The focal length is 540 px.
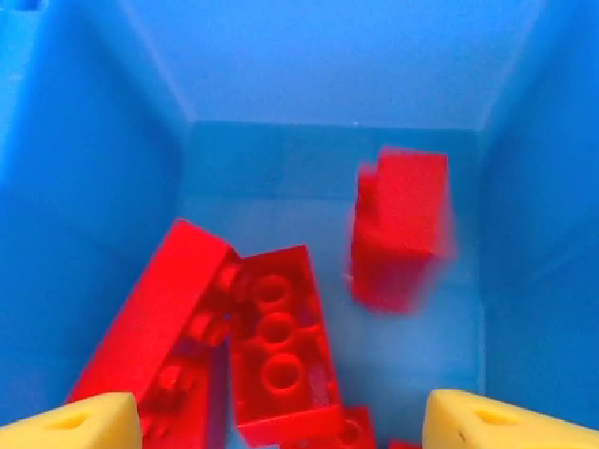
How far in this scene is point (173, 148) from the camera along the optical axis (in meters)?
0.219

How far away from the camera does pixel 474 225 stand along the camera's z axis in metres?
0.214

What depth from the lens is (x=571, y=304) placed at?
128 millimetres

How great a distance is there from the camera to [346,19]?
16.5 cm

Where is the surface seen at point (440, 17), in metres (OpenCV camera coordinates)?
(0.042, -0.062, 0.160)

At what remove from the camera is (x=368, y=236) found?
16.0cm

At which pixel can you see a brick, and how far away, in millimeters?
[400,230], 156 millimeters

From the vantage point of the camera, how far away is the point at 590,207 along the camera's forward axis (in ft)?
0.400

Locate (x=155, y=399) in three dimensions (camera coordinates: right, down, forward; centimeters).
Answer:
(-4.0, 4.9, 14.8)

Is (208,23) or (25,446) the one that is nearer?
(25,446)

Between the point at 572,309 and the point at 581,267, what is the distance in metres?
0.011

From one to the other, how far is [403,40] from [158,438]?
0.488 feet

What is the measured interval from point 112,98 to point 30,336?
0.077 m

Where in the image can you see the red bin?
(319, 40)

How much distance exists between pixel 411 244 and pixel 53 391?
4.24 inches

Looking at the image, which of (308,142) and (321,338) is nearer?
(321,338)

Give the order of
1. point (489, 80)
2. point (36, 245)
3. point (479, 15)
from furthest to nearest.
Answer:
1. point (489, 80)
2. point (479, 15)
3. point (36, 245)

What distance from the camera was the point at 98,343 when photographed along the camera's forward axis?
166 millimetres

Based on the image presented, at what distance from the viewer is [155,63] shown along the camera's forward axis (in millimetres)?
194
